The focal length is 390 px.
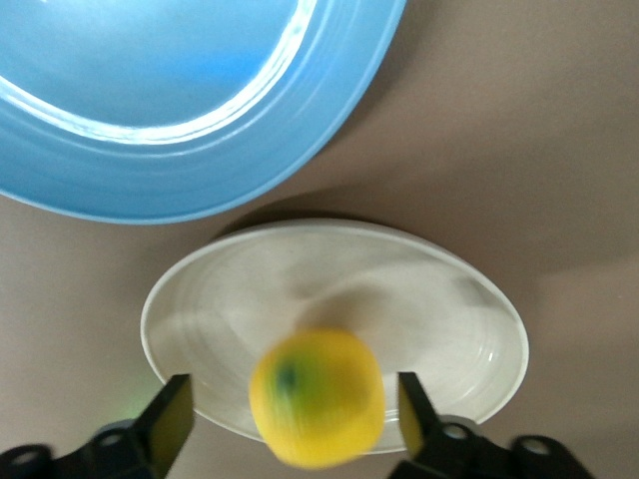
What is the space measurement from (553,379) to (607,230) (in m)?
0.114

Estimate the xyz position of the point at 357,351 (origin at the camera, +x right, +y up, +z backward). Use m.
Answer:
(0.017, -0.052, -0.181)

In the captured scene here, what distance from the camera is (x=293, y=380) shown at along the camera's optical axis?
0.166 meters

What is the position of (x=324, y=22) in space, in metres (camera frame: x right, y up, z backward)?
(0.001, 0.060, -0.106)

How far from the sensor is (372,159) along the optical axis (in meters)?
0.150

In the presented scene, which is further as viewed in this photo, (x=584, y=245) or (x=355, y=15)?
(x=584, y=245)

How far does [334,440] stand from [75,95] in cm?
16.5

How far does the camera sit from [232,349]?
220 millimetres

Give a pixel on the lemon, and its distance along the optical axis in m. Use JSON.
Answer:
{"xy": [318, 398], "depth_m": 0.162}

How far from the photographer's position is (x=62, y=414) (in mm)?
325

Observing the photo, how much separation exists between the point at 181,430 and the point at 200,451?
240 millimetres

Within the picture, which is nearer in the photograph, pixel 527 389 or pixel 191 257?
pixel 191 257

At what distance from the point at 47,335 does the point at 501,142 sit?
28.4 centimetres

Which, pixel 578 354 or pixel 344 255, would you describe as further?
pixel 578 354

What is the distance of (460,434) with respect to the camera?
0.345 feet

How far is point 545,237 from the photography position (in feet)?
0.542

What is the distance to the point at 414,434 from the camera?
123 millimetres

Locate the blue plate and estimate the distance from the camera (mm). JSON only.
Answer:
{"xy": [191, 100], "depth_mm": 128}

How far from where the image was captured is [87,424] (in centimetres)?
33.4
